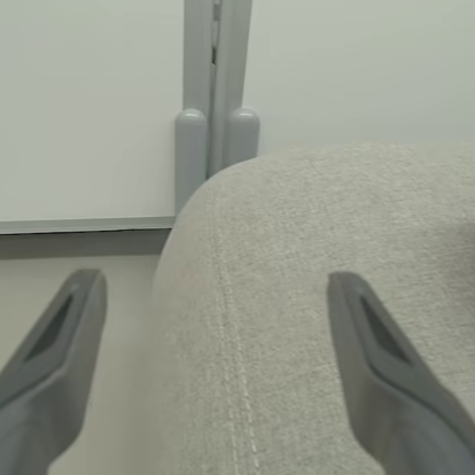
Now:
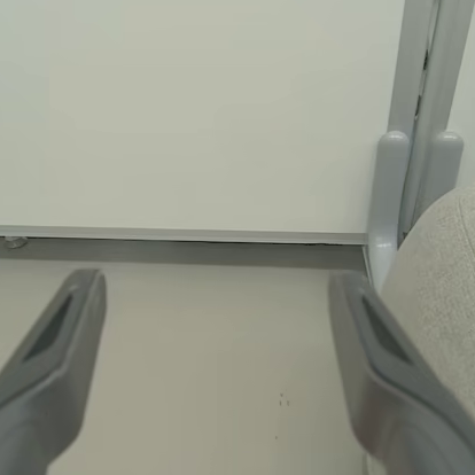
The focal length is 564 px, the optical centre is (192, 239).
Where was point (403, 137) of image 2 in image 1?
[199, 115]
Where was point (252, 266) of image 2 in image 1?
[61, 257]
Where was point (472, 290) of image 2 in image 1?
[206, 290]
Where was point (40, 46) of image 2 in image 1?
out of view
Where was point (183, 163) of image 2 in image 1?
out of view
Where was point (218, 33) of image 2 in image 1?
out of view
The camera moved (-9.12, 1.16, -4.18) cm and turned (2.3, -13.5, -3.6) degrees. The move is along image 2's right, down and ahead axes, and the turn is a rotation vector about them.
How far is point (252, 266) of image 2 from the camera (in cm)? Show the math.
Match in image 1: (61, 257)
Lens distortion: small
Corrected for the turn = (61, 257) rotated by (-2.3, 13.5, 3.6) degrees = (194, 275)
Disparity in x = 194 - 252 = -58 px
Pixels from centre = 194 - 192 = 2 px
Depth = (focal length × move right - pixels from centre × move ahead) / disparity = (564 × (-9.12) - 2 × (-4.18)) / (-58) = (-5143.68 - (-8.36)) / (-58) = -5135.32 / (-58) = 88.5 cm
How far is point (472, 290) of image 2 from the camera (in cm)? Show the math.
Match in image 1: (206, 290)
Lens distortion: small
Corrected for the turn = (206, 290) rotated by (-2.3, 13.5, 3.6) degrees = (338, 320)
Disparity in x = 338 - 472 = -134 px
Pixels from centre = 338 - 192 = 146 px
Depth = (focal length × move right - pixels from centre × move ahead) / disparity = (564 × (-9.12) - 146 × (-4.18)) / (-134) = (-5143.68 - (-610.28)) / (-134) = -4533.4 / (-134) = 33.8 cm
